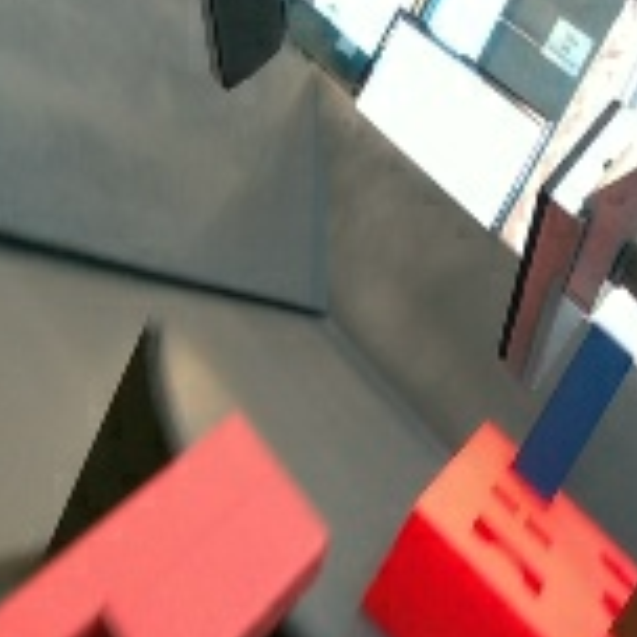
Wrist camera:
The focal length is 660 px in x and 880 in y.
Camera distance of the surface at column 2, row 576 (centimeters)? Answer: 20.0 cm
I'm checking: the surface at column 236, row 190 further than 20 cm from the camera? (Y/N) Answer: Y
So how far away from us is the surface at column 115, row 458 in this picture (centimeters)? Answer: 20.7 cm
What's the camera's distance to the surface at column 572, row 404 (centimeters)? Answer: 44.1 cm
Tell me if the surface at column 190, row 236 is nearer to the camera than 80 cm. (Y/N) Answer: Y
